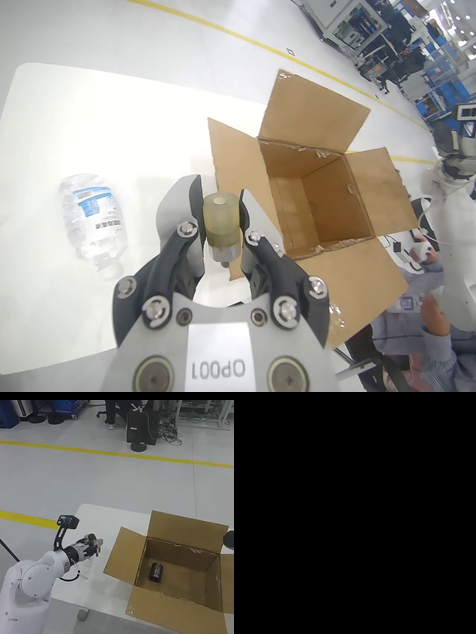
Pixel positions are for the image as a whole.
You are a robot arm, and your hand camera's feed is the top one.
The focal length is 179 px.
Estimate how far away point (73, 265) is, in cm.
28.2
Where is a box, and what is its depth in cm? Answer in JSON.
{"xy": [311, 110], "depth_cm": 35.2}
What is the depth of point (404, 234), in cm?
223.3
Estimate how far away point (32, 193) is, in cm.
28.7
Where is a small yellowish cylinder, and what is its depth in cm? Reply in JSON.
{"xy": [221, 218], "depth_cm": 10.7}
